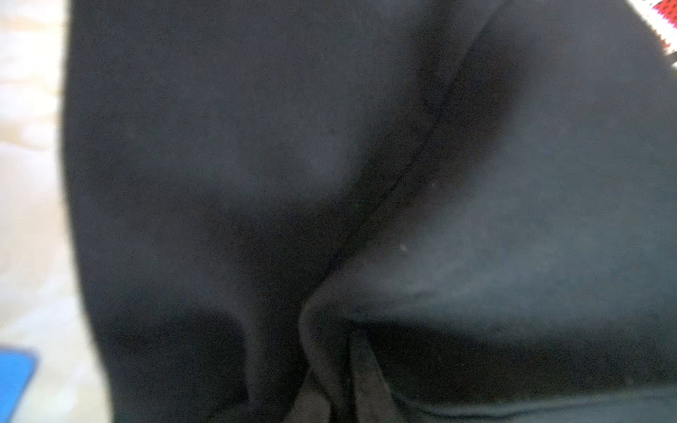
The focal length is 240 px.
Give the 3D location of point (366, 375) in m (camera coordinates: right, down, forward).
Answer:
(0.007, 0.046, 0.070)

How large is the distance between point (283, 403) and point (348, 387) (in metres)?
0.055

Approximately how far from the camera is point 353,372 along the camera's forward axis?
2.83 inches

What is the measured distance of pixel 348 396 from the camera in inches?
2.71

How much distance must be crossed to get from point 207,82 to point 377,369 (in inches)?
4.51

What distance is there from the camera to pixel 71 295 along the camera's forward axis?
0.099 meters

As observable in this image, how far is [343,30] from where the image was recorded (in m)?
0.091

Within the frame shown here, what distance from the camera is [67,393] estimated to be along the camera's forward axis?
0.096 m

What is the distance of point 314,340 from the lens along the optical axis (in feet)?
0.302

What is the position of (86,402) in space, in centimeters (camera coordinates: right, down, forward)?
(-10.5, 7.4, 9.7)

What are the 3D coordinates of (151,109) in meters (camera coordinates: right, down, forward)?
(-0.074, -0.037, 0.093)

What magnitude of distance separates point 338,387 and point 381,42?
0.366ft

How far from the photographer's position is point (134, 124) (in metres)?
0.093

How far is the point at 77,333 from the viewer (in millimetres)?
99

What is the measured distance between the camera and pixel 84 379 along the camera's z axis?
9.8 centimetres
